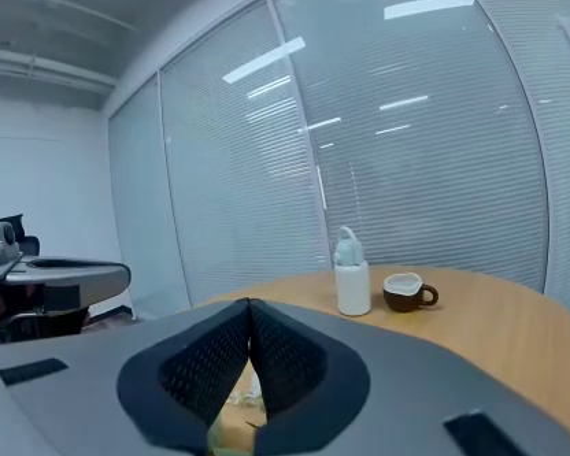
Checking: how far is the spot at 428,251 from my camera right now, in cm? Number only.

82.4

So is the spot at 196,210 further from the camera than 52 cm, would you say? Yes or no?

yes

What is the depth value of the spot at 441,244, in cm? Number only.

79.8

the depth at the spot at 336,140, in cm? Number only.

88.4

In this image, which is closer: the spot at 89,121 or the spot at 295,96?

spot at 295,96

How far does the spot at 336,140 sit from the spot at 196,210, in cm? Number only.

95.0

